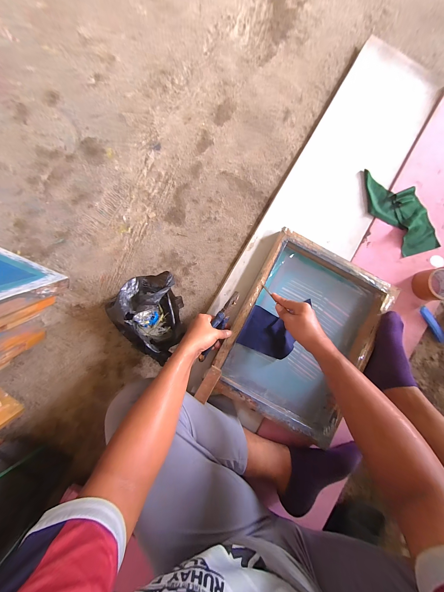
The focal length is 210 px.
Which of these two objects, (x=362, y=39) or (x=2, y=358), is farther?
(x=362, y=39)

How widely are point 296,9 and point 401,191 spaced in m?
0.630

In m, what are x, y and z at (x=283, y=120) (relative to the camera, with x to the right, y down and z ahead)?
(0.182, -0.515, 0.609)

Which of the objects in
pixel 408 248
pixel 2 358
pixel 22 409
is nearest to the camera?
pixel 2 358

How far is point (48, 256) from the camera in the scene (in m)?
0.562

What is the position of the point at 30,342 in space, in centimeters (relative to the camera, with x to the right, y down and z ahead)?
(-46.6, 11.3, 50.5)

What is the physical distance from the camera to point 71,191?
1.881 ft

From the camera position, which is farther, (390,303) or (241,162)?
(241,162)

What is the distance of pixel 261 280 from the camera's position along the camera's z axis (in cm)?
53.9

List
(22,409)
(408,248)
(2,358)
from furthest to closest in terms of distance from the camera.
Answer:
(408,248) → (22,409) → (2,358)

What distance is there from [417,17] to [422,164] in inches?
18.51

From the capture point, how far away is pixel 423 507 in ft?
0.876

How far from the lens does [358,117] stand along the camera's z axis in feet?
1.927

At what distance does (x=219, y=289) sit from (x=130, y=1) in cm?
87.1

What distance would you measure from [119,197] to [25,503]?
0.735 metres

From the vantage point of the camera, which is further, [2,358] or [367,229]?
[367,229]

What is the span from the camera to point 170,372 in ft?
1.335

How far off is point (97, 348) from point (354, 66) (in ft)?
3.554

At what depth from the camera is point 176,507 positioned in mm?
364

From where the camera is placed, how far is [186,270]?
0.581 m

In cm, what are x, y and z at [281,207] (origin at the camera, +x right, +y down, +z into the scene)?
(16.7, -25.0, 58.6)

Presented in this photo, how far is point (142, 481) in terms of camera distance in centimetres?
30.8

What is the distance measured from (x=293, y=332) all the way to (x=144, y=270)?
1.384 ft
